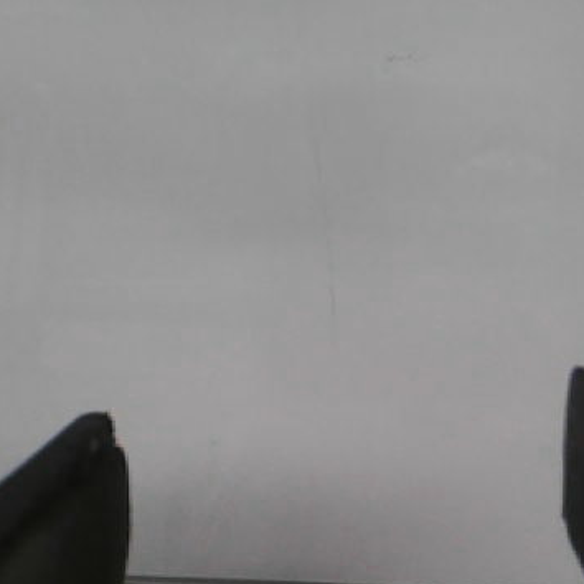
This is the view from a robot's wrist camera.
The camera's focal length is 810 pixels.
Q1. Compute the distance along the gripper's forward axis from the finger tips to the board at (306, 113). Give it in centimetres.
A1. Approx. 19.0 centimetres.

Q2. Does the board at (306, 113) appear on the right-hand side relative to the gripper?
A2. nope

